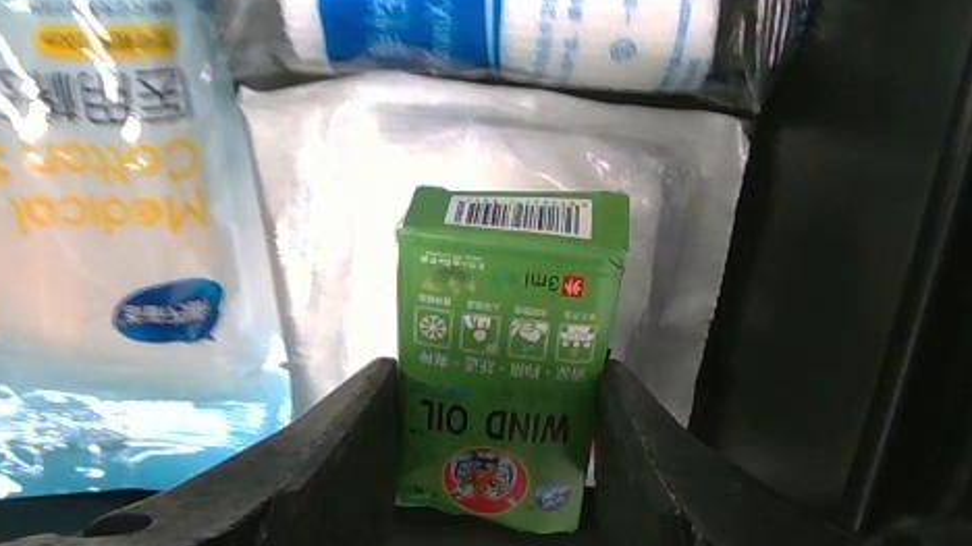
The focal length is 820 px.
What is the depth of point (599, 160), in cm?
17.1
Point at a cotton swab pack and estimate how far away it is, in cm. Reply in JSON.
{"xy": [59, 227], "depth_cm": 16.7}
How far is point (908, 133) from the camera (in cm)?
12.8
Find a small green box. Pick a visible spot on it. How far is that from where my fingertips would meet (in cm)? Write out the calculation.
Where the fingertips would meet: pixel (495, 377), depth ≈ 14.9 cm
Small green box: pixel (511, 279), depth ≈ 12.5 cm
Ahead = object depth - fingertip depth = 12.5 - 14.9 = -2.4 cm
Right of the fingertips ≈ 0.3 cm
Down from the fingertips ≈ -1.8 cm
Straight-line distance = √(ahead² + right² + down²) = √((-2.4)² + 0.3² + (-1.8)²) = 3.0 cm
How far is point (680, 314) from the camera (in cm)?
18.4
